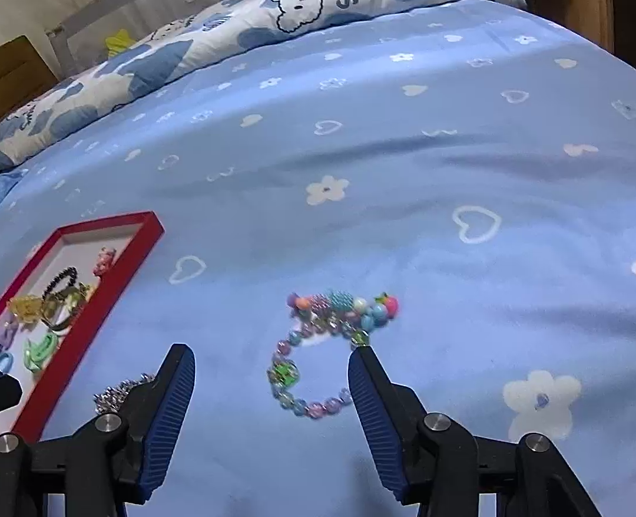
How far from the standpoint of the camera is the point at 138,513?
15.3 cm

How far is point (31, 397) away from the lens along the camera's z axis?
0.675 ft

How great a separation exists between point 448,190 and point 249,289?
182 millimetres

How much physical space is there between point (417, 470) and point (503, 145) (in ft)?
1.06

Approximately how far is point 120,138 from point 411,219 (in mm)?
710

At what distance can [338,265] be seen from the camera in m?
0.27

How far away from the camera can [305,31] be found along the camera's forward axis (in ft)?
2.88

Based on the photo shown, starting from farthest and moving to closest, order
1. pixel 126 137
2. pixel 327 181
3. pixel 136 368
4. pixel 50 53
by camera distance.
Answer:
pixel 50 53 → pixel 126 137 → pixel 327 181 → pixel 136 368

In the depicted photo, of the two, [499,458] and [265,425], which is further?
[265,425]

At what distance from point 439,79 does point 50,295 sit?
589 millimetres

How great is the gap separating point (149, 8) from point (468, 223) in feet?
5.85

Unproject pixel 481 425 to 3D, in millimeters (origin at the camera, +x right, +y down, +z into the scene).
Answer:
(82, 80, 150)

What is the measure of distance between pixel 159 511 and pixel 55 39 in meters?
2.20

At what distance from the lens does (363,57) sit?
1.970ft

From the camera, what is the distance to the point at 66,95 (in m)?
0.99

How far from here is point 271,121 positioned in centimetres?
49.5

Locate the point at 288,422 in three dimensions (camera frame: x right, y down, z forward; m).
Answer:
(-0.014, 0.090, 0.185)

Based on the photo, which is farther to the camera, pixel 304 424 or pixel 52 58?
pixel 52 58

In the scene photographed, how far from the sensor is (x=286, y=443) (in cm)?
17.6

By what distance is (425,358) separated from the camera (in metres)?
0.19

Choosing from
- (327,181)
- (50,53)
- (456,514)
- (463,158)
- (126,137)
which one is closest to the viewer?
(456,514)

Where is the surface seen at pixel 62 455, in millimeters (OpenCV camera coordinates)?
(-56, 46, 58)
